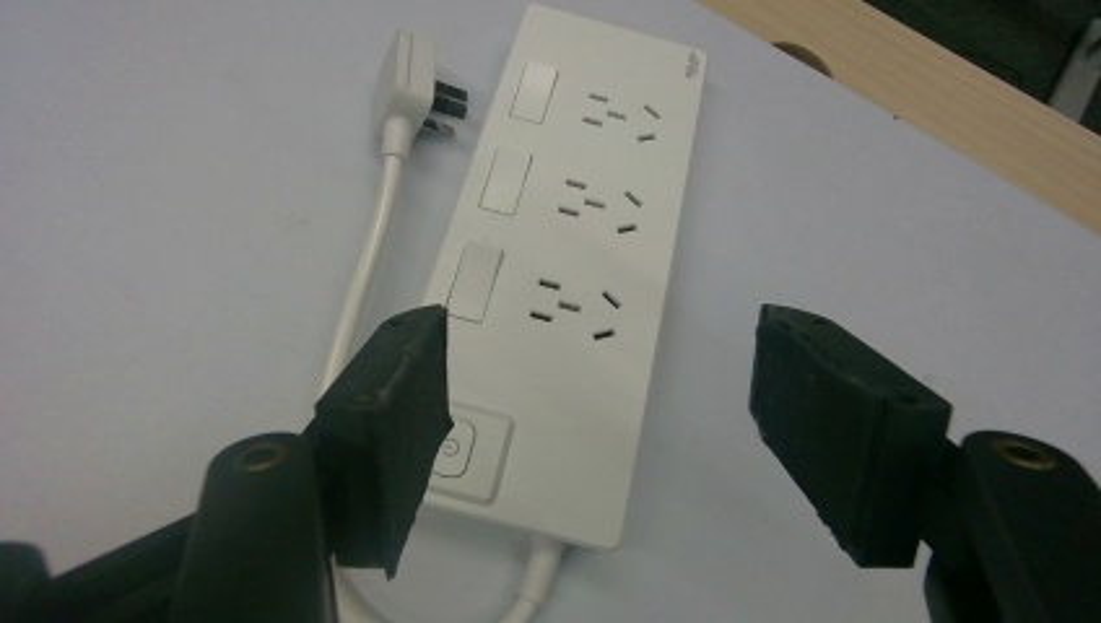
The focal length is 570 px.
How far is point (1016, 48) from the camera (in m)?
1.164
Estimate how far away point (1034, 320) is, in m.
0.249
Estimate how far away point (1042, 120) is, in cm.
30.7
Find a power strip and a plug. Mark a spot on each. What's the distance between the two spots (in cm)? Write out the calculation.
Power strip: at (556, 253), depth ≈ 20.9 cm
Plug: at (411, 94), depth ≈ 21.6 cm
Difference across the image ≈ 8.3 cm
Depth difference = 21.6 − 20.9 = 0.7 cm
Total distance = √(difference across the image² + depth difference²) = √(8.3² + 0.7²) = 8.3 cm
